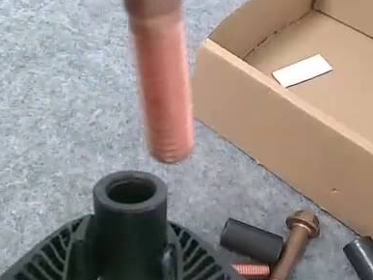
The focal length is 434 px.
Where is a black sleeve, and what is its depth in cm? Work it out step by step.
Pixel: (128, 236)
Endpoints: (90, 242), (167, 242)
Size in pixels = 167 - 90 = 77 px
True size: about 2.2 cm
Distance = focal length * true size / size in pixels = 434 * 2.2 / 77 = 12.4 cm
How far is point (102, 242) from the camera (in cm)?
12.1
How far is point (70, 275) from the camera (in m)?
0.11
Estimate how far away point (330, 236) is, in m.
0.28
